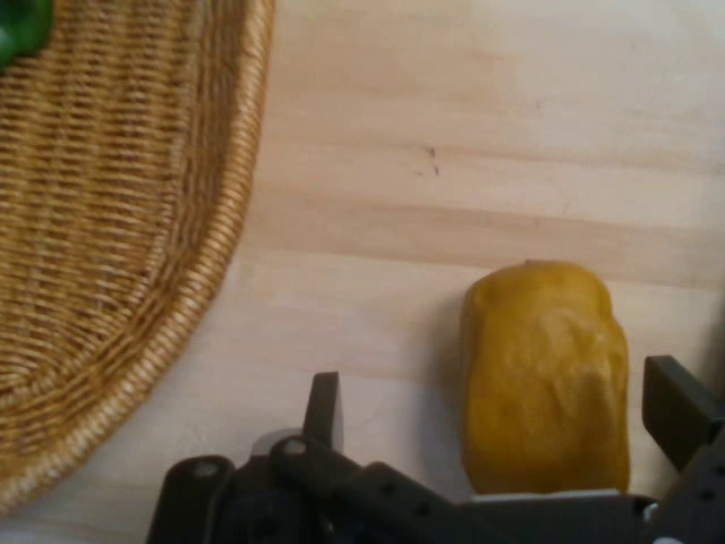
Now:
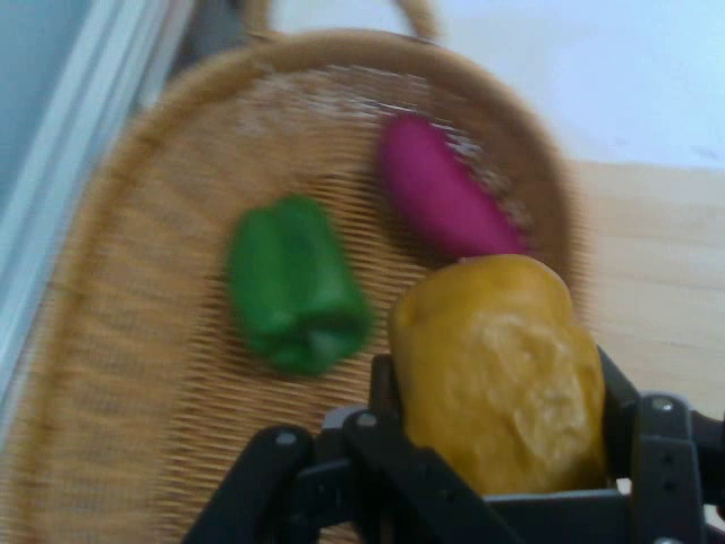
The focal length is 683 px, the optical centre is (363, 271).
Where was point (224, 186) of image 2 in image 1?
out of view
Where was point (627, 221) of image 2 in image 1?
out of view
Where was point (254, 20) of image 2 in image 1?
out of view
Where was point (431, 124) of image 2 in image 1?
out of view
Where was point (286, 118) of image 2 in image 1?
out of view
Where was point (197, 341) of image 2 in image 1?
out of view
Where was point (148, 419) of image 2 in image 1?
out of view
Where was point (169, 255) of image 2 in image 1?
out of view
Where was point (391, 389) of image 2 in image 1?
moved
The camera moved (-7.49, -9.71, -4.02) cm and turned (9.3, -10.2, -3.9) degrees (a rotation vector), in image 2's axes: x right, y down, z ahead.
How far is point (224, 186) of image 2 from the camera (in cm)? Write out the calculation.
In image 1: out of view, so can't triangulate
Depth by eye ≈ 41.4 cm
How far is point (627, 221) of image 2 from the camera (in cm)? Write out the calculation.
In image 1: out of view, so can't triangulate
Depth by eye ≈ 37.6 cm
